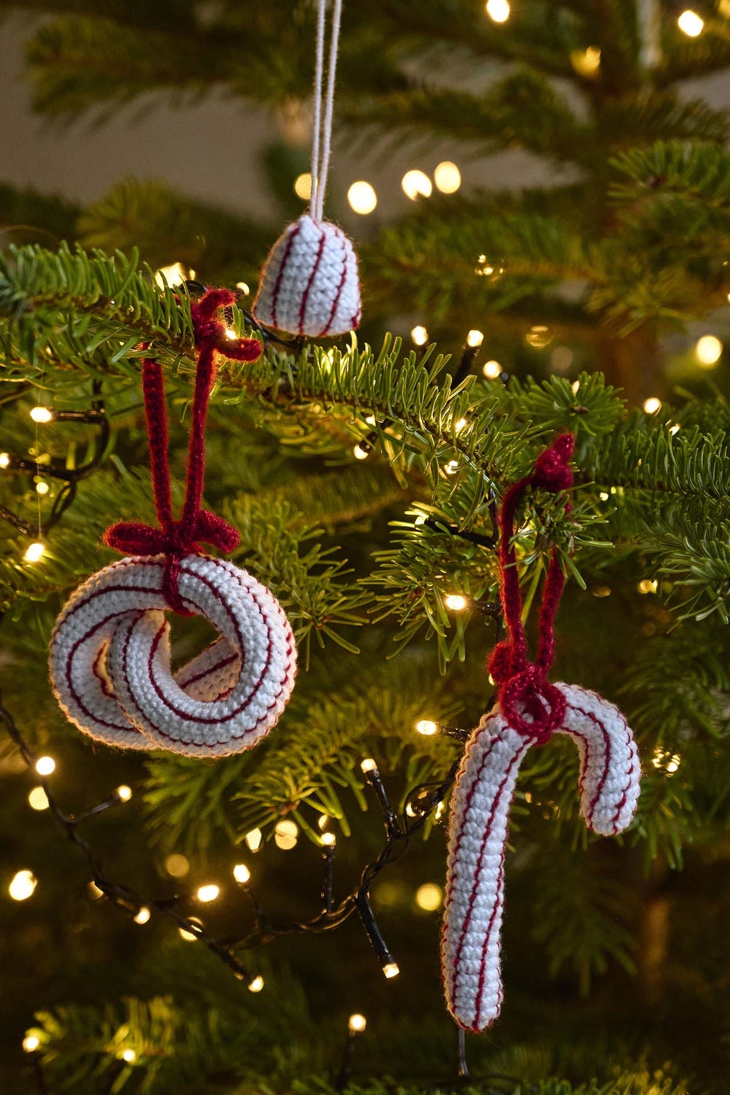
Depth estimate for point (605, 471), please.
46.9 cm
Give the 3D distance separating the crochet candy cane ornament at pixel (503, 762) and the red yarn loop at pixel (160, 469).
14.4 cm
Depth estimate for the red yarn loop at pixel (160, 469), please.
43.6 cm
